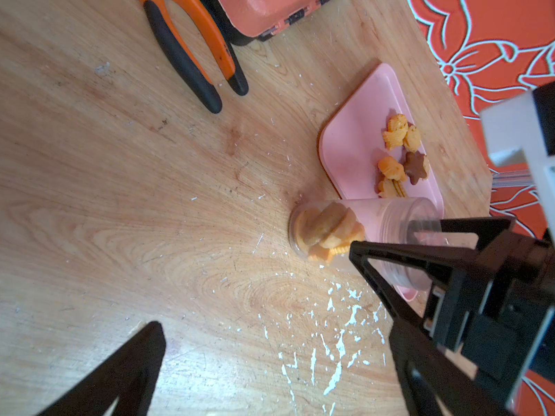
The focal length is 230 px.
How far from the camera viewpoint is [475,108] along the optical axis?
60.6cm

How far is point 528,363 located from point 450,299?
0.111 ft

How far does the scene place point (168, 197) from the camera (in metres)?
0.183

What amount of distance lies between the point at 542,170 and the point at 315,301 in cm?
21.7

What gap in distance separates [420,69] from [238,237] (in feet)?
1.603

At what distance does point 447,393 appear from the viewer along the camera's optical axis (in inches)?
2.63

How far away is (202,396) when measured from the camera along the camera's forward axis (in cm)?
19.8

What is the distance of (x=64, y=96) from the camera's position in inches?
5.79

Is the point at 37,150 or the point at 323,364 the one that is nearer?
the point at 37,150

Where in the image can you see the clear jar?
(387, 222)

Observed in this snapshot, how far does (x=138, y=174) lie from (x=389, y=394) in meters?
0.438

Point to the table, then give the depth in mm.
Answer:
[82, 181], 153 mm

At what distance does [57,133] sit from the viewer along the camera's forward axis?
0.145 m

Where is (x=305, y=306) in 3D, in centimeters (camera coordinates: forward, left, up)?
(26.6, -3.2, -10.3)

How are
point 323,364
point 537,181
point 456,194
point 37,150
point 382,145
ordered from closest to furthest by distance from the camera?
point 537,181, point 37,150, point 323,364, point 382,145, point 456,194

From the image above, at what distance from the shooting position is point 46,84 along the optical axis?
142 mm

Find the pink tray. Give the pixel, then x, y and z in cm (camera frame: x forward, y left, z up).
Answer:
[353, 151], at (31.8, -10.4, 7.2)

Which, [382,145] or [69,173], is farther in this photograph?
[382,145]

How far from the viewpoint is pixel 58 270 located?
14.6 cm

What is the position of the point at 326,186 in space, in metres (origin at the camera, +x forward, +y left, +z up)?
(0.291, -0.062, 0.026)
